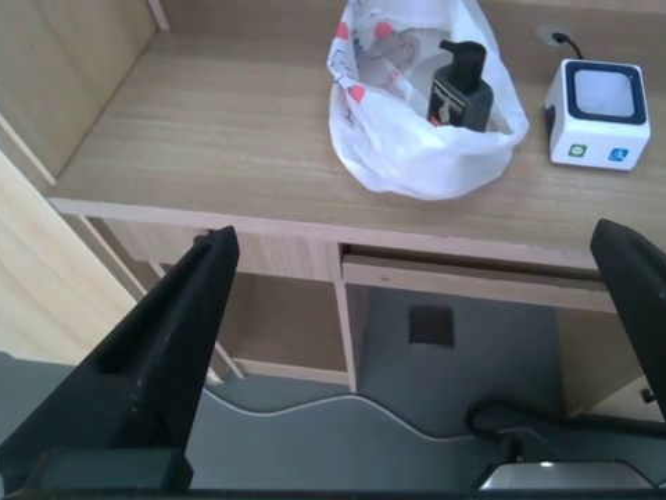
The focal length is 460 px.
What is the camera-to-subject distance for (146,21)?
2.199 ft

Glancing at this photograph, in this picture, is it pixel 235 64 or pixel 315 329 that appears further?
pixel 315 329

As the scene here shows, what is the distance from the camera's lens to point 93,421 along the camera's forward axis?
74 millimetres

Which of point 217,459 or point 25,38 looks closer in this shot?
point 25,38

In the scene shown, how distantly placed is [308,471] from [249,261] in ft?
2.040

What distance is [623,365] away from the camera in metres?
0.759

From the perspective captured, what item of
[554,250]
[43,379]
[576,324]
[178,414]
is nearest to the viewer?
[178,414]

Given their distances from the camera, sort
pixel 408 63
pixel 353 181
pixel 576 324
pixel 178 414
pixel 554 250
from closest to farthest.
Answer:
pixel 178 414 < pixel 554 250 < pixel 353 181 < pixel 408 63 < pixel 576 324

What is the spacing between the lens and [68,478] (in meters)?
0.066

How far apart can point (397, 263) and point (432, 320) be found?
2.186 ft

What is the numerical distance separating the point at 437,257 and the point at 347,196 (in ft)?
0.484

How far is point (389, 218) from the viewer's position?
48.3cm

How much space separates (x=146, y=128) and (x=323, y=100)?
22.1 centimetres

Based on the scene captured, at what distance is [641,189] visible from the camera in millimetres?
490

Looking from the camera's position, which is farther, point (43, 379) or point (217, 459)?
point (43, 379)

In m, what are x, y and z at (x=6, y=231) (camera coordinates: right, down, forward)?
(-0.414, -0.023, 0.615)

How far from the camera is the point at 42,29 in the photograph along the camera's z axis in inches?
19.72

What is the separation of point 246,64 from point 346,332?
0.449 meters

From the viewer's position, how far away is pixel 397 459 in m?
0.999

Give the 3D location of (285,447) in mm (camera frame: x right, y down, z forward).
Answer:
(-105, 450, 1035)

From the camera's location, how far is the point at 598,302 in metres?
0.562

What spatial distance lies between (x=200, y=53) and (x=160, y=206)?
0.276 metres

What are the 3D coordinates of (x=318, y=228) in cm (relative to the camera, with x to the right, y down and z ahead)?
(-1.3, -2.2, 48.6)
